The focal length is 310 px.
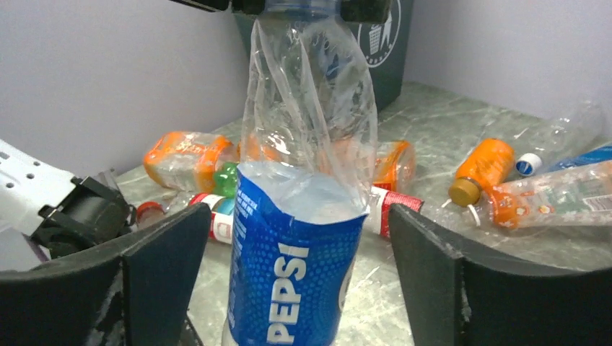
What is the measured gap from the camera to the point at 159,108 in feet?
2.131

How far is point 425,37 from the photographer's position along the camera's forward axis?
73.9 centimetres

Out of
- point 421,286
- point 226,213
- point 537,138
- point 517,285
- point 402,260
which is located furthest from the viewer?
point 537,138

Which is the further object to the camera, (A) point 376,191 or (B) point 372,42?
(B) point 372,42

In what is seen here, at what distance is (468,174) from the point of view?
457 mm

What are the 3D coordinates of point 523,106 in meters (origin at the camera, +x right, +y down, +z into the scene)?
(0.437, -0.135, 0.639)

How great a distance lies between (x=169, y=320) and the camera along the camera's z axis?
108 mm

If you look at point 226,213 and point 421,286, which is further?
point 226,213

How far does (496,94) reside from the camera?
26.47 inches

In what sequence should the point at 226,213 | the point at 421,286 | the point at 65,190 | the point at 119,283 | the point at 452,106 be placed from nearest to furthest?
1. the point at 119,283
2. the point at 421,286
3. the point at 65,190
4. the point at 226,213
5. the point at 452,106

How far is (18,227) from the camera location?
1.061 feet

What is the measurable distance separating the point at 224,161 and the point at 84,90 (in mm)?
288

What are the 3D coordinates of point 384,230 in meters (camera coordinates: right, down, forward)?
(0.095, 0.077, 0.410)

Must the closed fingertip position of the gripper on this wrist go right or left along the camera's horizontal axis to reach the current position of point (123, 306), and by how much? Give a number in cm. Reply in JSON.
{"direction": "left", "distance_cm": 4.4}

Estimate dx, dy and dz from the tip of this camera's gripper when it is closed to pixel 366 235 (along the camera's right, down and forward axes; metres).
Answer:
(0.084, 0.072, 0.296)

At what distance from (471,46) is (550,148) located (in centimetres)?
28.6

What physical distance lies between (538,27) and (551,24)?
1.9cm

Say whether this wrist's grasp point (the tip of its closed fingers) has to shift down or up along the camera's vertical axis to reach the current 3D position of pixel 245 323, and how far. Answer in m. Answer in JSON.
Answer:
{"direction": "down", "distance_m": 0.046}

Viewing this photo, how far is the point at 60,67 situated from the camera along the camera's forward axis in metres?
0.516

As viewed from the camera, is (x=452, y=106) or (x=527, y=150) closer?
(x=527, y=150)

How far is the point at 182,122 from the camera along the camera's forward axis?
0.693 m

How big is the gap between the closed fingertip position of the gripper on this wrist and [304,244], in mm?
34

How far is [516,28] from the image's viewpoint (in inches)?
23.18

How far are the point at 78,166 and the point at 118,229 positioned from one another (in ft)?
1.059

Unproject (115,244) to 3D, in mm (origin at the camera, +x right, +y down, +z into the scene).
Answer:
(-59, 22, 93)

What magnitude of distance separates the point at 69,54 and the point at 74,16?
0.061 m

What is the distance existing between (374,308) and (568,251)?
25.7cm
